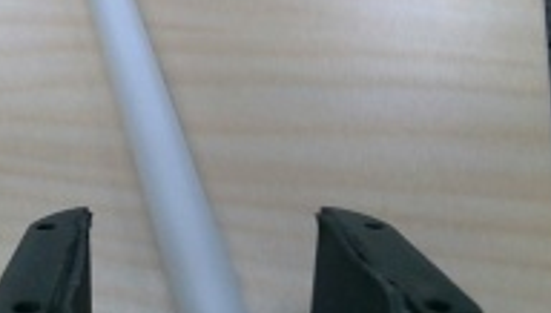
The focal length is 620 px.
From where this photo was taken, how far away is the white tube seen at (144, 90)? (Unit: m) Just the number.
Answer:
0.154
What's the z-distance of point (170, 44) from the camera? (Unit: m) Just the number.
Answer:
0.170
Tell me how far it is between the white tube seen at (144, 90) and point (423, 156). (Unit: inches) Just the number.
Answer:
2.7
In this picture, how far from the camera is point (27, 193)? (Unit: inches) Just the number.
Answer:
5.5
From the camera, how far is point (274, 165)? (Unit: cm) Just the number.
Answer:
14.9
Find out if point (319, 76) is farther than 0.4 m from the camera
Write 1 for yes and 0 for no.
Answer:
0
